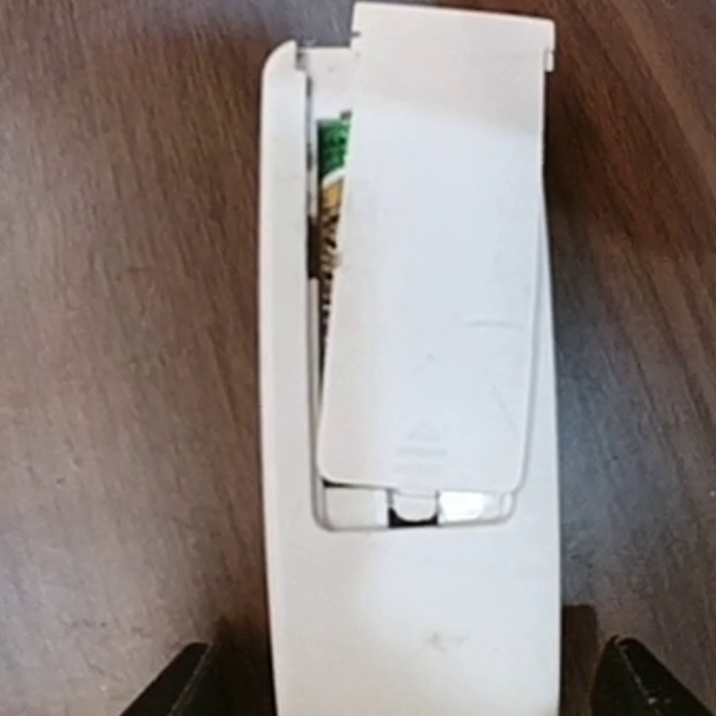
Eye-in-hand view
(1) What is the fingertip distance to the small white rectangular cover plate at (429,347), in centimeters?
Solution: 5.0
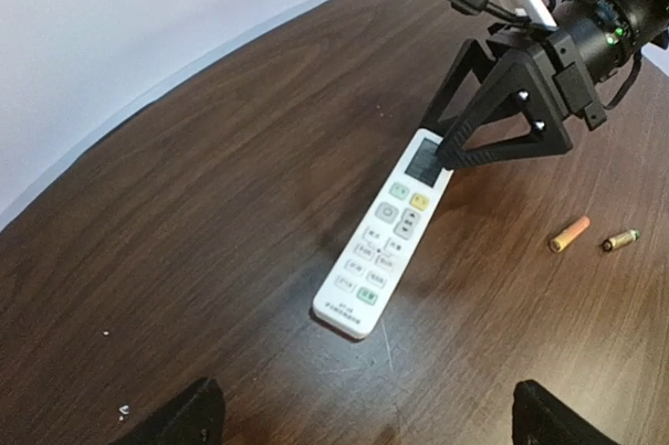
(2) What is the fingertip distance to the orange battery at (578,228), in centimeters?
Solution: 23.4
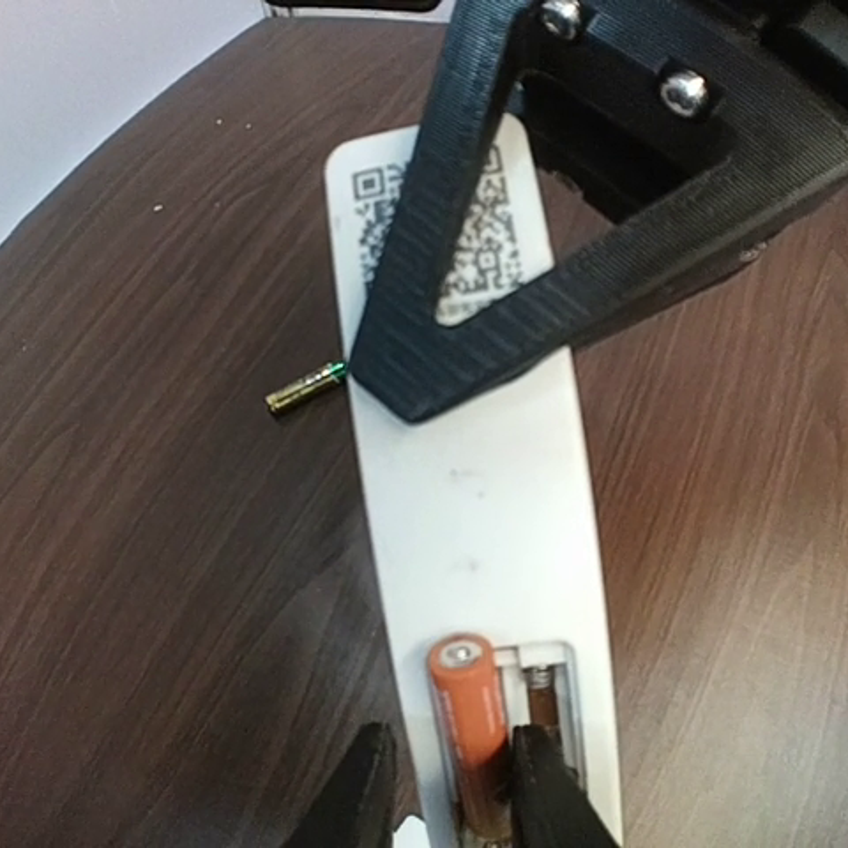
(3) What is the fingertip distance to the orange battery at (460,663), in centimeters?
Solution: 2.0
